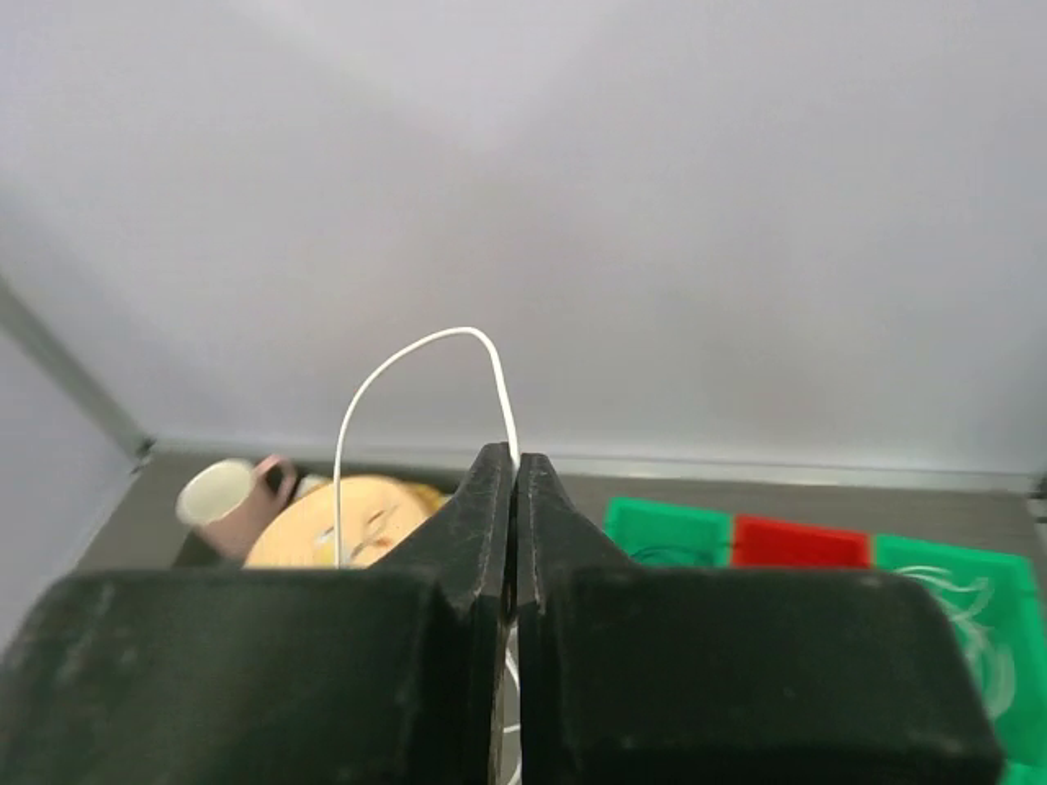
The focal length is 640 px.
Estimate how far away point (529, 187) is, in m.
0.548
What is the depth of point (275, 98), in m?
0.530
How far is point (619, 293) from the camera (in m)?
0.613
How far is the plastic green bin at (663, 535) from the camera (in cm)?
60.4
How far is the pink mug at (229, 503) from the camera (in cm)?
67.2
